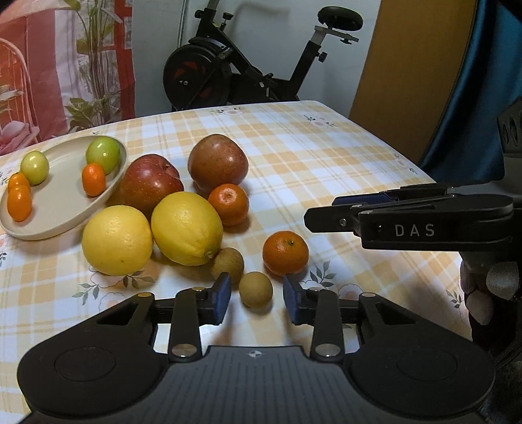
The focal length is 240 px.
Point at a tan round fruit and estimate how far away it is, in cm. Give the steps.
Pixel: (256, 290)
Endpoints: (255, 271), (255, 308)
Size in pixels = 308 - 271 = 37 px
Actual size ≈ 2.6 cm
Distance = focal length × actual size / size in pixels = 240 × 2.6 / 37 = 16.9 cm
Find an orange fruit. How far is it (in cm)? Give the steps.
Pixel: (285, 250)
Endpoints: (262, 257), (308, 247)
Size in pixels = √((308 - 262)² + (257 - 247)²) = 47 px
Actual size ≈ 3.8 cm
Distance = focal length × actual size / size in pixels = 240 × 3.8 / 47 = 19.4 cm
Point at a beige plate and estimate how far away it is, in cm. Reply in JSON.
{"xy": [62, 205], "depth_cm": 22.0}
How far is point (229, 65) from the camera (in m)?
1.10
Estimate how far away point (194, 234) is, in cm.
16.8
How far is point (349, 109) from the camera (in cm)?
126.2
